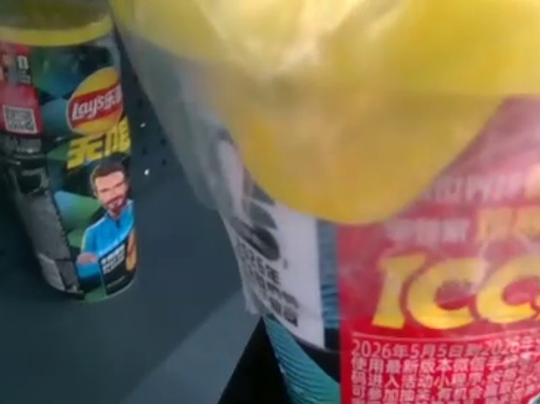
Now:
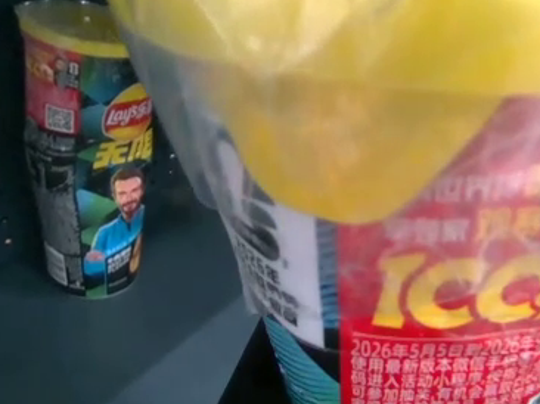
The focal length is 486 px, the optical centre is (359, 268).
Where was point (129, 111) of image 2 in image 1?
[94, 102]
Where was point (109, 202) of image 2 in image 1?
[92, 201]
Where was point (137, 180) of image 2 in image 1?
[119, 175]
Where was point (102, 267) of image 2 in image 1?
[97, 269]
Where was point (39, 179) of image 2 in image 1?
[13, 185]
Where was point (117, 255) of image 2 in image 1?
[110, 255]
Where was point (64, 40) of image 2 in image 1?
[6, 32]
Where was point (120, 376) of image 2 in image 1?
[124, 379]
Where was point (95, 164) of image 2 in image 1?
[69, 163]
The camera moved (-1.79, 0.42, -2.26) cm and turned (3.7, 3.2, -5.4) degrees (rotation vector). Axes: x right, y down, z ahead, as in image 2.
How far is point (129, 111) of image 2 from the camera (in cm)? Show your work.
In image 1: (94, 102)
Lens distortion: small
Corrected for the turn = (94, 102) rotated by (-3.7, -3.2, 5.4) degrees = (80, 106)
Parallax in x = 80 - 129 = -49 px
Pixels from centre = 80 - 359 = -279 px
Depth = (focal length * move right - pixels from centre * move ahead) / parallax = (486 * (-1.79) - (-279) * (-2.26)) / (-49) = (-869.94 - 630.54) / (-49) = -1500.48 / (-49) = 30.6 cm
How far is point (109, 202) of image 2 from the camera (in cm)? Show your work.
In image 1: (92, 201)
Lens distortion: small
Corrected for the turn = (92, 201) rotated by (-3.7, -3.2, 5.4) degrees = (64, 204)
Parallax in x = 64 - 109 = -45 px
Pixels from centre = 64 - 359 = -295 px
Depth = (focal length * move right - pixels from centre * move ahead) / parallax = (486 * (-1.79) - (-295) * (-2.26)) / (-45) = (-869.94 - 666.7) / (-45) = -1536.64 / (-45) = 34.1 cm
